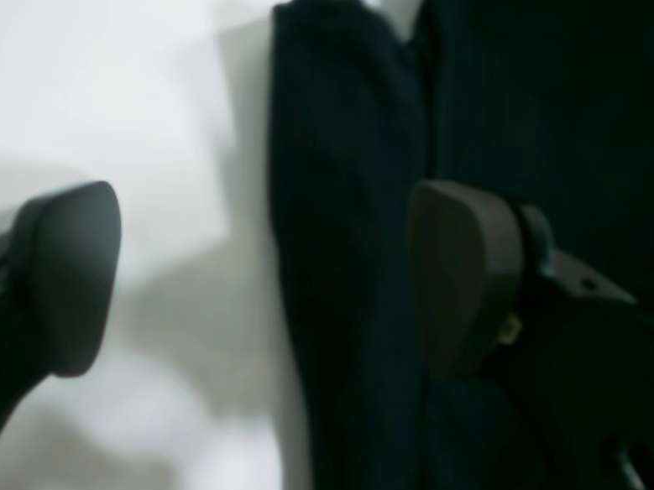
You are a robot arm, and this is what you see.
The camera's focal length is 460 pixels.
Pixel column 86, row 408 sits 10 centimetres from the camera.
The camera's distance to pixel column 446, row 429 is greater than its distance to pixel column 2, row 78 by 4 centimetres.
From the camera's viewpoint, the farther of pixel column 552, row 404 and pixel column 339, row 345 is pixel column 339, row 345.
Going straight from pixel column 86, row 408 to pixel column 446, row 429 covers 10 centimetres.
Pixel column 60, row 86 appears at a camera distance of 10 centimetres.
As far as I can tell, pixel column 112, row 17 is 11 centimetres from the camera.
